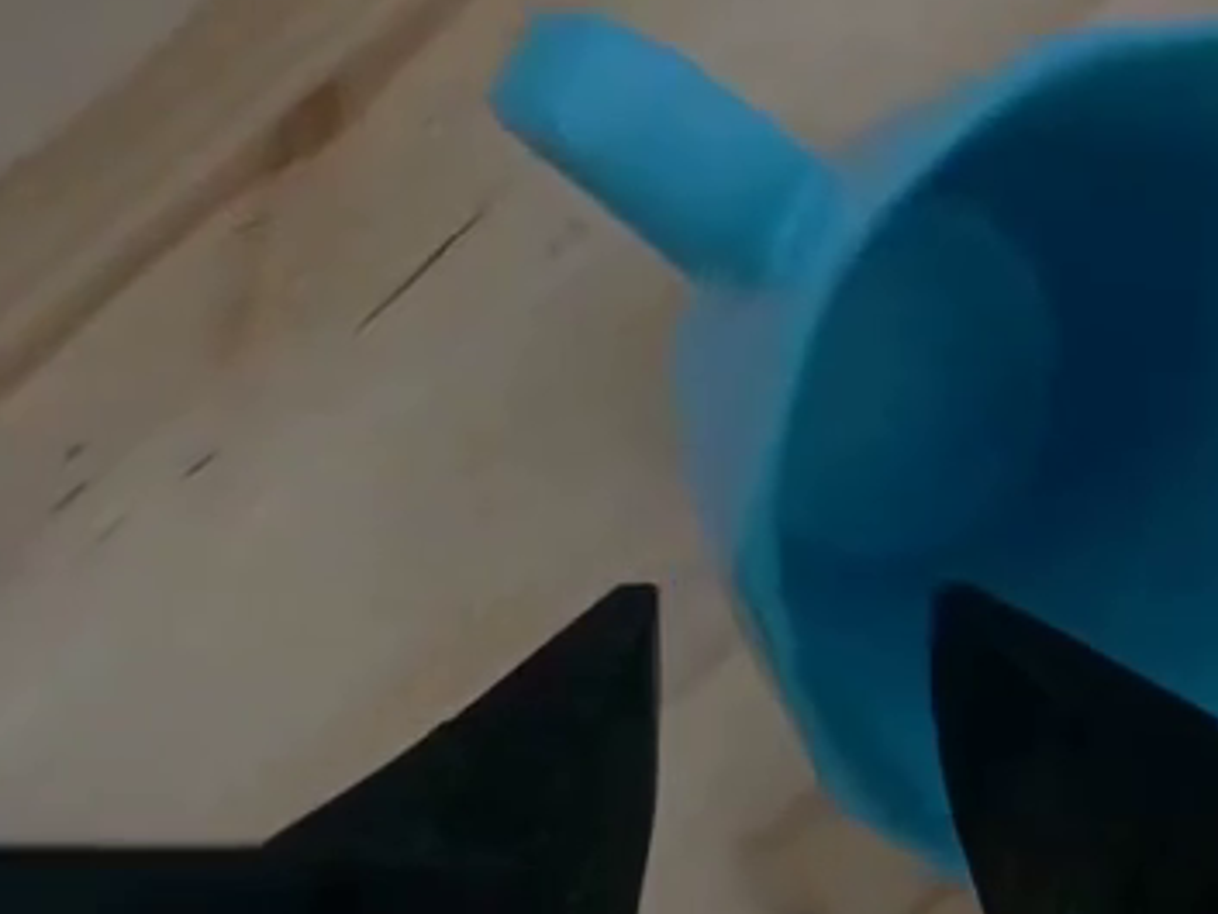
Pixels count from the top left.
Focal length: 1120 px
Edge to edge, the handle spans 1.5 centimetres.
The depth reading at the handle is 10.1 centimetres.
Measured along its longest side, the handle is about 3.3 centimetres.
